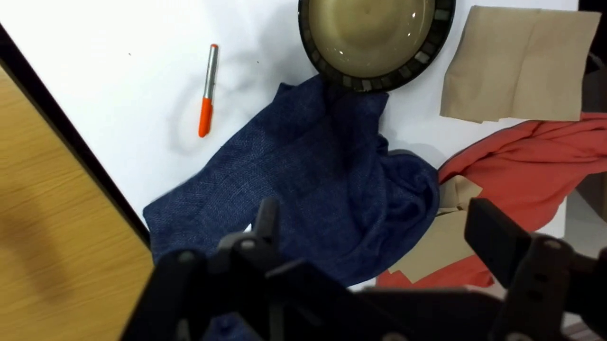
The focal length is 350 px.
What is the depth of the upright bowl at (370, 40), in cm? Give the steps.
True size ≈ 18.9 cm
Edge pixels: (304, 46), (442, 46)
Size in the image = 442 − 304 = 138 px
Distance = focal length × true size / size in the image = 350 × 18.9 / 138 = 47.9 cm
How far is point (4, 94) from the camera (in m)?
0.460
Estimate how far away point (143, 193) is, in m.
0.569
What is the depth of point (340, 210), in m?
0.542
